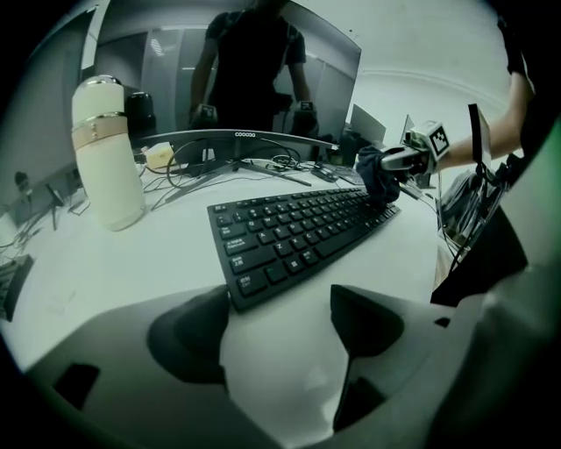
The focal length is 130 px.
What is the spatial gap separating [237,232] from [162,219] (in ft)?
0.446

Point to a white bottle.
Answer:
[106,153]

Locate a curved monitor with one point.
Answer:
(236, 89)

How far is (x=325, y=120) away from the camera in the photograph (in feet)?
1.029

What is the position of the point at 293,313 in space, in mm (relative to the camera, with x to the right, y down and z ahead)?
(9, 72, 93)

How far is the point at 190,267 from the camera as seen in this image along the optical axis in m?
0.111

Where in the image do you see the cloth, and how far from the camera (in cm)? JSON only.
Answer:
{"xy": [377, 180], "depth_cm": 25.3}

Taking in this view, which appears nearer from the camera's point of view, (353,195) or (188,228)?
(188,228)

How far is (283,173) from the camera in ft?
1.320

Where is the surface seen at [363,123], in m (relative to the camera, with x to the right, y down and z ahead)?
(0.538, -0.663, 0.665)

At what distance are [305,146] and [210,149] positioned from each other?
1.288 ft

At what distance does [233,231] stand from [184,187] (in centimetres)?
20.2

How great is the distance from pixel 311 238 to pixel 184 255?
13.9 centimetres

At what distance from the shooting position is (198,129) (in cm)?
19.8

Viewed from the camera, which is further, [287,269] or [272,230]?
[272,230]

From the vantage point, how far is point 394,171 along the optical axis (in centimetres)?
24.2

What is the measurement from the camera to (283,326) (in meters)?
0.084

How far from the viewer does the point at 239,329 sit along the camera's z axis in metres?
0.078

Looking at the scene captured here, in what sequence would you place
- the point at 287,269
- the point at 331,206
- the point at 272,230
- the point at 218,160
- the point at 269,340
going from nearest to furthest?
the point at 269,340 < the point at 287,269 < the point at 272,230 < the point at 331,206 < the point at 218,160

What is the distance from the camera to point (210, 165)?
1.046 ft
